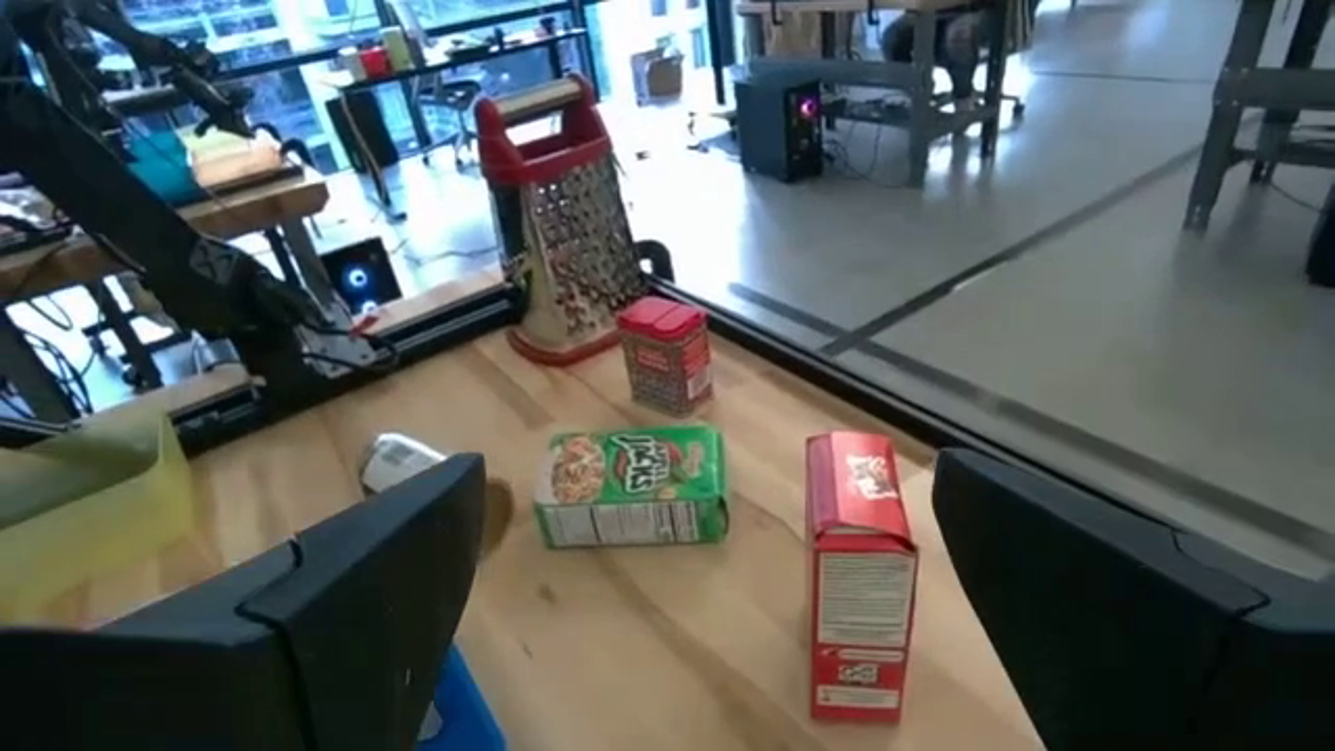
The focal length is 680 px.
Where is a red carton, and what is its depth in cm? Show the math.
Location: (864, 553)
Edges: (810, 576), (914, 576)
Apparent size = 914 - 810 = 104 px
Physical size ≈ 4.1 cm
Depth = focal length × physical size / apparent size = 680 × 4.1 / 104 = 26.8 cm
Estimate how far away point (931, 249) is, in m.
2.67
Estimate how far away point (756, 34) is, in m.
3.49
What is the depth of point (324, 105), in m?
3.96
